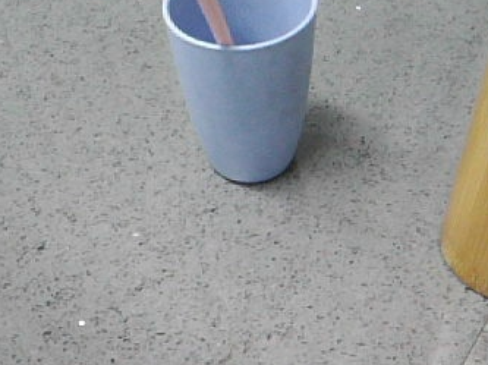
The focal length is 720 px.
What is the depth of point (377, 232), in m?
0.41
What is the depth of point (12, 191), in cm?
43.6
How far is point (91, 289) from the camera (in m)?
0.39
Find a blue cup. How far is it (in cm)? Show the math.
Location: (242, 88)
Edges: (176, 64), (307, 77)
Size in the image = √((307 - 176)² + (77 - 64)²) = 132 px
Physical size ≈ 6.8 cm
Depth = focal length × physical size / size in the image = 720 × 6.8 / 132 = 37.1 cm
